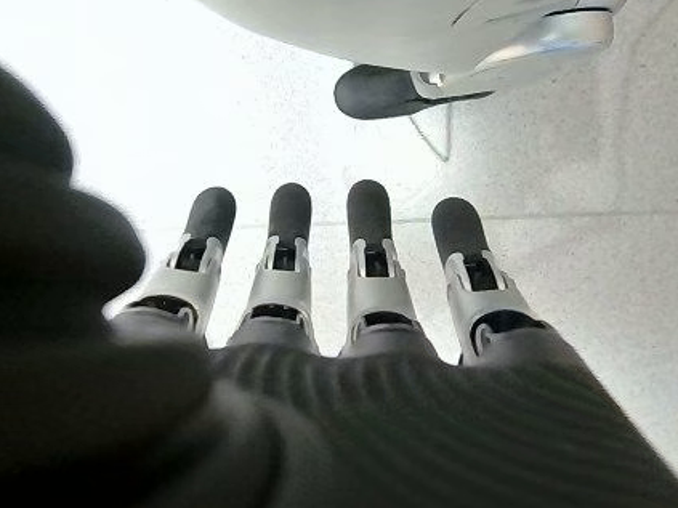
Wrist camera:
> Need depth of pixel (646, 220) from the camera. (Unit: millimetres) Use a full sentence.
Along the camera's viewing axis, pixel (646, 220) is 574 mm out.
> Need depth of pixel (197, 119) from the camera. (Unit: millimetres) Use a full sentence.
Along the camera's viewing axis, pixel (197, 119) is 591 mm out.
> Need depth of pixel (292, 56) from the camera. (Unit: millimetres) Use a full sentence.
Along the camera's viewing axis, pixel (292, 56) is 562 mm out.
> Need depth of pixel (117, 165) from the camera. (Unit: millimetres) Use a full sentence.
Along the camera's viewing axis, pixel (117, 165) is 615 mm out.
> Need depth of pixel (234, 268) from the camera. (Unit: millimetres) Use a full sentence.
Along the camera's viewing axis, pixel (234, 268) is 630 mm out.
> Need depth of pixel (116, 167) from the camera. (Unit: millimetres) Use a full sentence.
Along the camera's viewing axis, pixel (116, 167) is 616 mm out.
